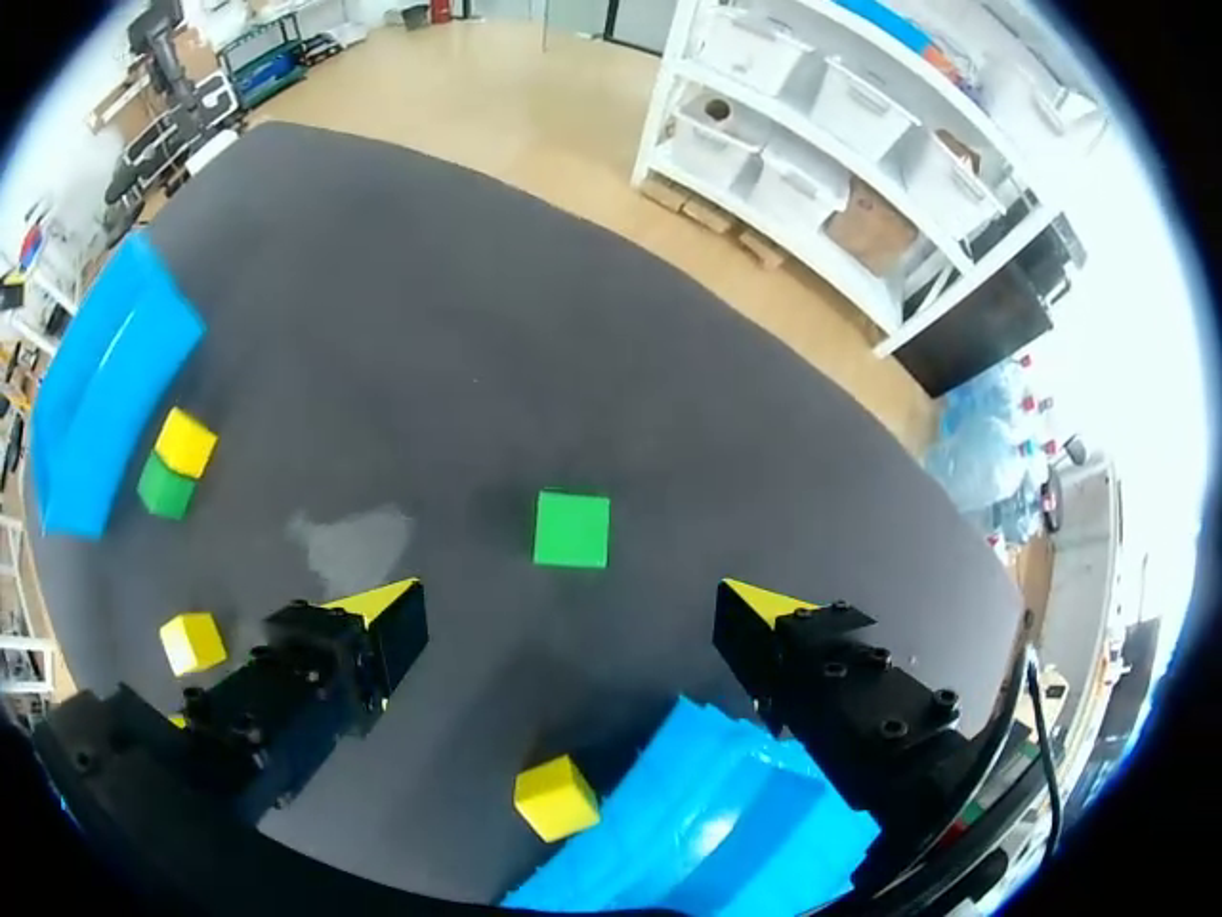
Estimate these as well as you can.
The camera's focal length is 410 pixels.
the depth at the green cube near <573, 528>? 0.161 m.
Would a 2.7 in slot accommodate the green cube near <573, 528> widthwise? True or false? True.
